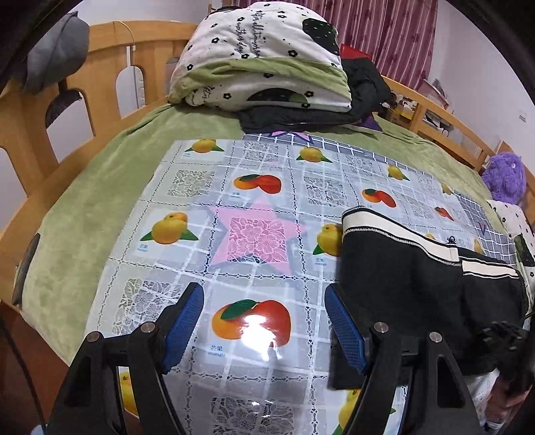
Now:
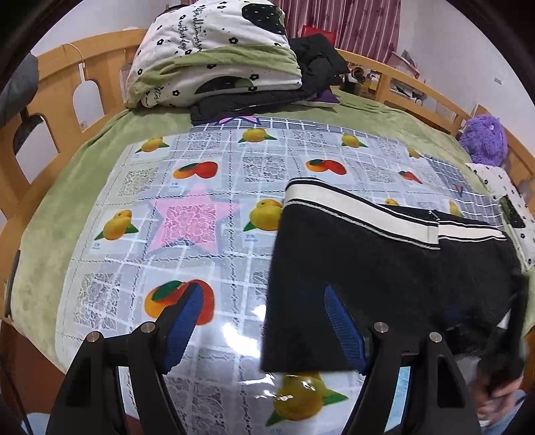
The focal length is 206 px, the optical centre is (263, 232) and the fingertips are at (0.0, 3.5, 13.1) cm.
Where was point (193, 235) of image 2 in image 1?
[263, 252]
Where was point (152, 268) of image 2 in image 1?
[219, 283]
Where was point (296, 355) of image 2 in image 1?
[353, 370]
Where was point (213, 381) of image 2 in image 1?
[285, 401]
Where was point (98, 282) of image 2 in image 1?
[148, 291]
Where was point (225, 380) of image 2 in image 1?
[298, 400]
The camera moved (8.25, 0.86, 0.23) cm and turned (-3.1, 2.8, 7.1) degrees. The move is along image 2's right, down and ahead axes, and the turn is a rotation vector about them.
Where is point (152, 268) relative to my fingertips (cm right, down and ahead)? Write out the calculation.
In image 1: (219, 283)
Lens distortion: too large to triangulate
Depth ≈ 22.7 cm
Right of the camera ≈ -13.8 cm
Down from the camera ≈ 4.5 cm
From the fingertips = (right, down, depth) − fingertips = (-13.8, 4.5, 22.7) − (0.0, 3.5, 13.1) = (-13.8, 1.0, 9.6) cm
Between the fingers? no
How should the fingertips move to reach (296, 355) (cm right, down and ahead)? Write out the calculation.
In image 1: (353, 370)
Lens distortion: too large to triangulate
Depth ≈ 16.7 cm
Right of the camera ≈ 3.1 cm
Down from the camera ≈ 11.5 cm
From the fingertips = (right, down, depth) − fingertips = (3.1, 11.5, 16.7) − (0.0, 3.5, 13.1) = (3.1, 8.0, 3.6) cm
Between the fingers? no
